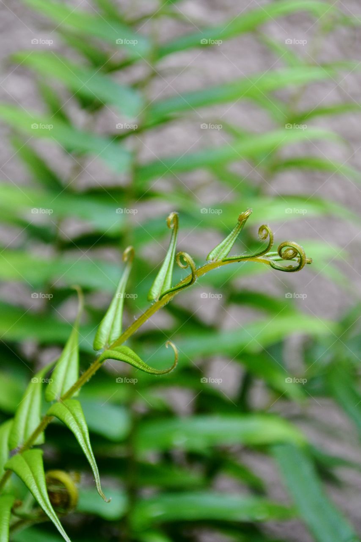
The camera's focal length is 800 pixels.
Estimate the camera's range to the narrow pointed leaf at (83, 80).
Approx. 49.4 centimetres.
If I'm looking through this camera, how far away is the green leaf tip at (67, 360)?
Approx. 23.7 centimetres.
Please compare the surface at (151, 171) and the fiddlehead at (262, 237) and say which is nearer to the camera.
The fiddlehead at (262, 237).
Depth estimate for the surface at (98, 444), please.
Approx. 47.4 centimetres.
